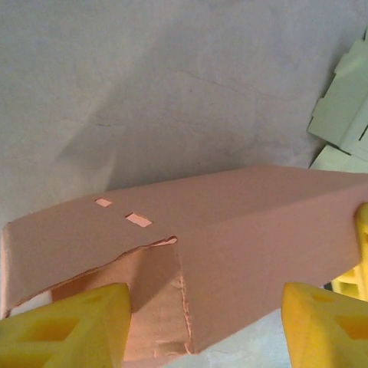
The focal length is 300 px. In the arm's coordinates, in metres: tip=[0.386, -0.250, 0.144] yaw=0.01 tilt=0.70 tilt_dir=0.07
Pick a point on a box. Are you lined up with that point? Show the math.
Box: pixel (254, 222)
Going straight down, the gripper lands at: (198, 293)
Gap right in the picture ≈ 0.032 m
Gap up in the picture ≈ 0.012 m
Picture right, in the arm's axes = (cos(yaw), sin(yaw)) = (cos(0.01), sin(0.01)) = (1.000, 0.010)
Picture up, in the arm's axes = (-sin(yaw), cos(yaw)) = (-0.010, 1.000)
Move = gap right * picture right + gap up * picture up = 0.032 * (1.000, 0.010) + 0.012 * (-0.010, 1.000) = (0.032, 0.012) m
Target = tip + move = (0.386, -0.250) + (0.032, 0.012) = (0.418, -0.238) m
Length of the move = sqrt(0.032^2 + 0.012^2) = 0.034 m
Lined up (within 0.02 m)? 0.034 >= 0.02, so no
